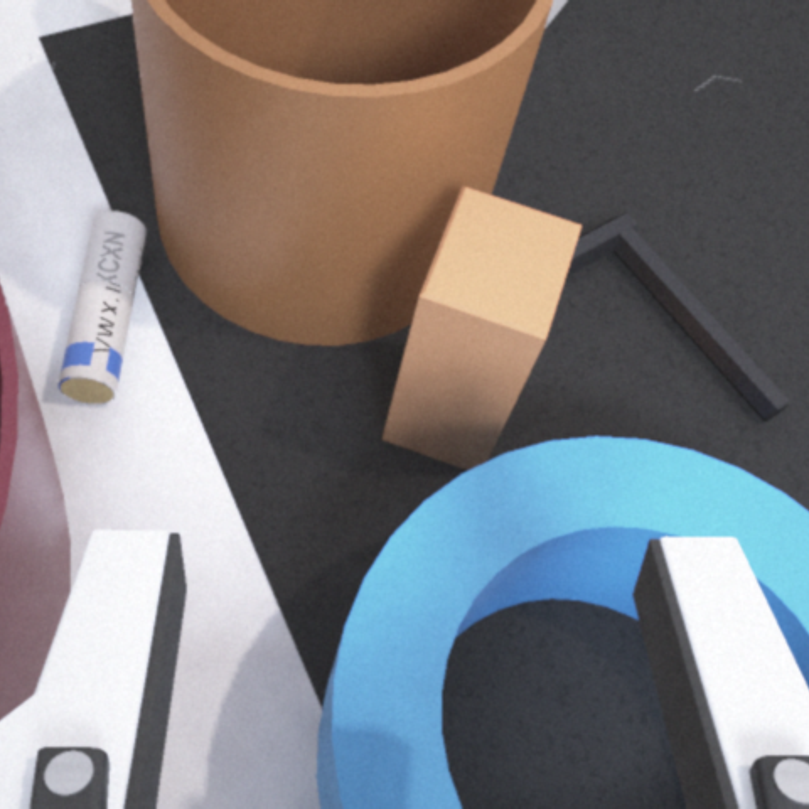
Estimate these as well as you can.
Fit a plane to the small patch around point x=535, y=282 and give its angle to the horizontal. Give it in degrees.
0
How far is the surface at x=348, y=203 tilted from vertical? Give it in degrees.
0
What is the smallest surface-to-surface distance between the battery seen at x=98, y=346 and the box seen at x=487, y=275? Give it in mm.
66
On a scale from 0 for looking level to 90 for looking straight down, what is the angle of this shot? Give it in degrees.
62
